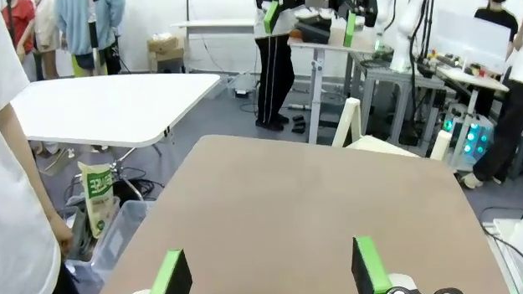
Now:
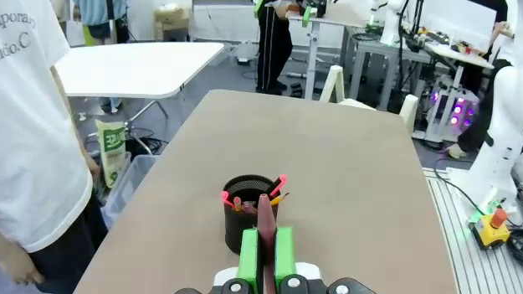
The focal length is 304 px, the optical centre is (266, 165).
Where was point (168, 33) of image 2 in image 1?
[162, 63]
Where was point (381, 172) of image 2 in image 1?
[445, 254]
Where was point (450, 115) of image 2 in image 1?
[464, 143]
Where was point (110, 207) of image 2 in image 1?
[97, 262]
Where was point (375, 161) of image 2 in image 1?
[433, 236]
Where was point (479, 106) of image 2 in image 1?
[493, 132]
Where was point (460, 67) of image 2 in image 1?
[475, 91]
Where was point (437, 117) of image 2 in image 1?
[451, 146]
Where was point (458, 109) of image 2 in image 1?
[471, 136]
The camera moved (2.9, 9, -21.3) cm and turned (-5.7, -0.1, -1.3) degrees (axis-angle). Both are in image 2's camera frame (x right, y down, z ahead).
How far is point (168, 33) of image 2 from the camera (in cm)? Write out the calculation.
Same point in image 1: (162, 63)
Lens distortion: too large to triangulate
Depth by eye ≈ 343.5 cm
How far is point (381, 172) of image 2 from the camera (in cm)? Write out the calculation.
Same point in image 1: (445, 254)
Lens distortion: too large to triangulate
Depth by eye ≈ 64.0 cm
